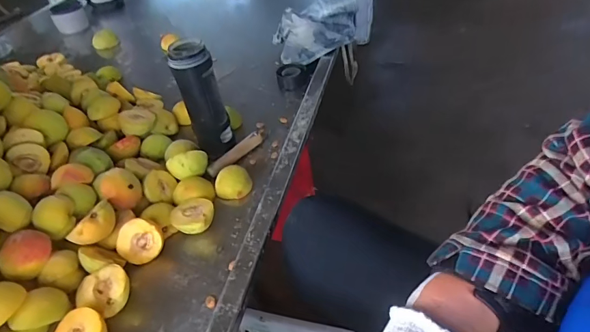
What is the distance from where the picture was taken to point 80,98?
811 mm

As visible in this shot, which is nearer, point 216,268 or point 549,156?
point 549,156

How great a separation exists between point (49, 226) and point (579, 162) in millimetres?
587

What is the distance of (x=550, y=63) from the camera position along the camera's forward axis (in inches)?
61.05

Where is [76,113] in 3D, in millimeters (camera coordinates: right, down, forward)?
(-396, -96, 736)

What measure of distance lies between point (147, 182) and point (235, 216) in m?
0.15

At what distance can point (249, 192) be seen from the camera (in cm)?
64.1

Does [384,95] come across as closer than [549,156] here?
No

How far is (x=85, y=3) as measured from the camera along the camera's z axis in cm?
139.0

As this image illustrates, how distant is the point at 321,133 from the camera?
1.42 metres

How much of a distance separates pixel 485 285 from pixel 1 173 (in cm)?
60.4

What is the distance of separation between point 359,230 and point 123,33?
1.36m

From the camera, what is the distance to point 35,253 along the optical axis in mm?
514

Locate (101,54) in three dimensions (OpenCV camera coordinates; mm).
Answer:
(-560, -323, 1177)

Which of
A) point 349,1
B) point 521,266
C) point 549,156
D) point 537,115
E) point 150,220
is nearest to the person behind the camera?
point 521,266

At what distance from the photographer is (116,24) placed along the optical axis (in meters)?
1.48

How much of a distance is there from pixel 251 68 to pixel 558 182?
762 mm

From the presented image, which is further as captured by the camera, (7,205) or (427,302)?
(7,205)

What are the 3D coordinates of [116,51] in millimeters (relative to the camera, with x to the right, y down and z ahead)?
(-516, -331, 1177)

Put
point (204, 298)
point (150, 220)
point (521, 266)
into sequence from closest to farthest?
point (521, 266) → point (204, 298) → point (150, 220)

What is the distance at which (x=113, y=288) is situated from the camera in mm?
494

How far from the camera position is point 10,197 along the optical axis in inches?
21.04

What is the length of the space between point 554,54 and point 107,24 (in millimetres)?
1676
